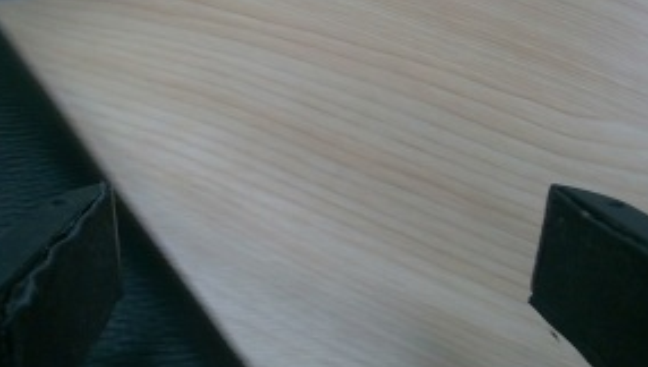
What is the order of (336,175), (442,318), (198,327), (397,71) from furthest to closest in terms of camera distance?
(397,71), (336,175), (442,318), (198,327)

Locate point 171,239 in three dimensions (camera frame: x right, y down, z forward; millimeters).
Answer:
(-45, 16, 141)

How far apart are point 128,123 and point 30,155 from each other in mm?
39

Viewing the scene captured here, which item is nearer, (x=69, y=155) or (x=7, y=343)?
(x=7, y=343)

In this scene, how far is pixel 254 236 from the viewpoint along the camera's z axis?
143 millimetres

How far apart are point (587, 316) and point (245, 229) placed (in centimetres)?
8.9

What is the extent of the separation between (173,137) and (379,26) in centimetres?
9.1

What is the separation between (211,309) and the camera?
13.1cm

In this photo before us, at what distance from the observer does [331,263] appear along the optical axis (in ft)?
0.458

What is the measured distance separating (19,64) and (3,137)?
0.034 m

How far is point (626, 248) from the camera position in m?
0.075

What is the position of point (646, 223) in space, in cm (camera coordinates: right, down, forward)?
(4.9, 0.6, 7.9)

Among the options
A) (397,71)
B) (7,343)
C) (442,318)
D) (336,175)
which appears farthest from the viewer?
(397,71)

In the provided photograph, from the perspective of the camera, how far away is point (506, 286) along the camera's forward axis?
0.455 ft

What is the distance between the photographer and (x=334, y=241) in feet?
0.470

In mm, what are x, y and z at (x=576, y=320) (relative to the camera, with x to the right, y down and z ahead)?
(42, 23, 87)

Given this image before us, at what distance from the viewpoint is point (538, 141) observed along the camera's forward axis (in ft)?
0.542

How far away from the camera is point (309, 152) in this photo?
6.29 inches

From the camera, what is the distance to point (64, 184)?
4.51 inches

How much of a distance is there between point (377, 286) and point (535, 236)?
4.9 centimetres

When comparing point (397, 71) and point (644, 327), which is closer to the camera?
point (644, 327)

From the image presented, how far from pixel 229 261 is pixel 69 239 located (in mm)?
70

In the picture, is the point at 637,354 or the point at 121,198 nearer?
the point at 637,354
